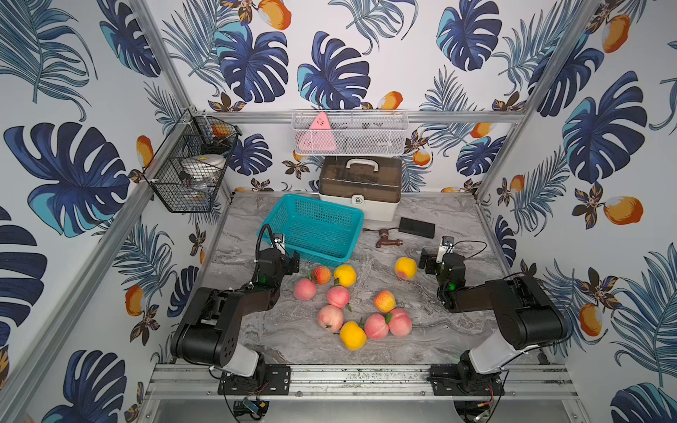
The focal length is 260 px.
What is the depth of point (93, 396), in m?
0.577
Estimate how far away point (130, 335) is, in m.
0.687
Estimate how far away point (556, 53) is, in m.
0.794
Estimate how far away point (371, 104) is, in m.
0.943
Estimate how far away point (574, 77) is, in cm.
75.3
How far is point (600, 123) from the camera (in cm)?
68.2
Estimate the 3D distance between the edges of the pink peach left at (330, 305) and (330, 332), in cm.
8.6
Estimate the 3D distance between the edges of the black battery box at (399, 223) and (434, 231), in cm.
14.8
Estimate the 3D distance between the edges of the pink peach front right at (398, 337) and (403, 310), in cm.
8.3
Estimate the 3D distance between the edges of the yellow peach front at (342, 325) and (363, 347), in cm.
8.8
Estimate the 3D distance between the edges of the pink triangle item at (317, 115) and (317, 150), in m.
0.119
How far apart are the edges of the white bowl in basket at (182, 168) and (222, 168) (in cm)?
12.2
